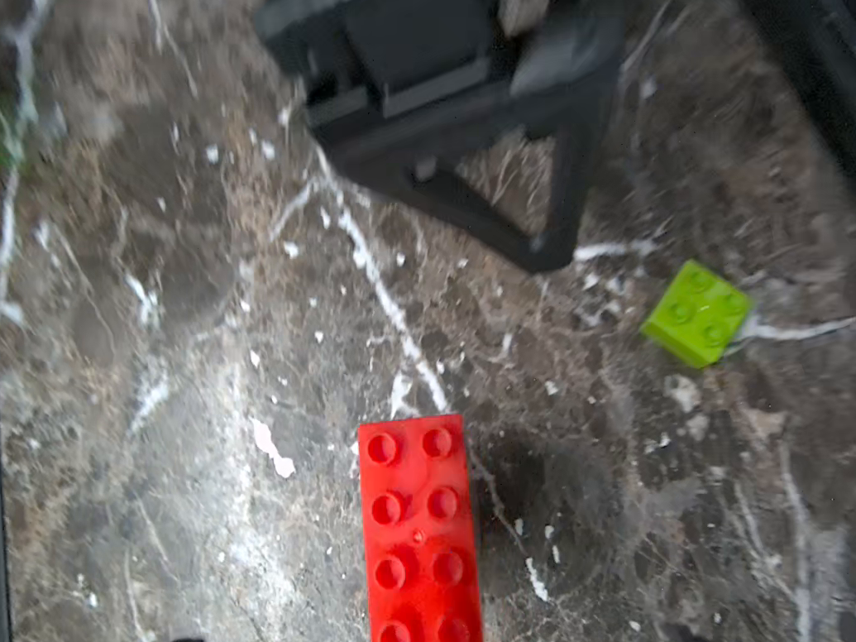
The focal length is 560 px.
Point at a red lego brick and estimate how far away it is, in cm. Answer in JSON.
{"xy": [419, 537], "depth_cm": 15.9}
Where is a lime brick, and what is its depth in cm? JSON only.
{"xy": [700, 313], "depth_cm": 23.9}
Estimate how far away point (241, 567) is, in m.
0.258
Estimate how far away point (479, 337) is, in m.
0.267
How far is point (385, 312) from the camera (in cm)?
27.3
